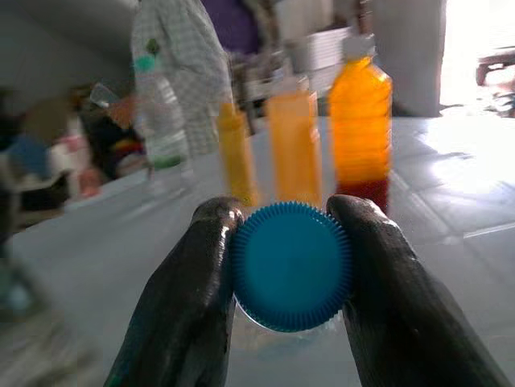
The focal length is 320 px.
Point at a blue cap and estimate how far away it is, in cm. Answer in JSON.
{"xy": [292, 266], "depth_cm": 7.4}
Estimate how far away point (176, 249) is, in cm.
7.0
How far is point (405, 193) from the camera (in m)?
0.41
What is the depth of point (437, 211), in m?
0.36
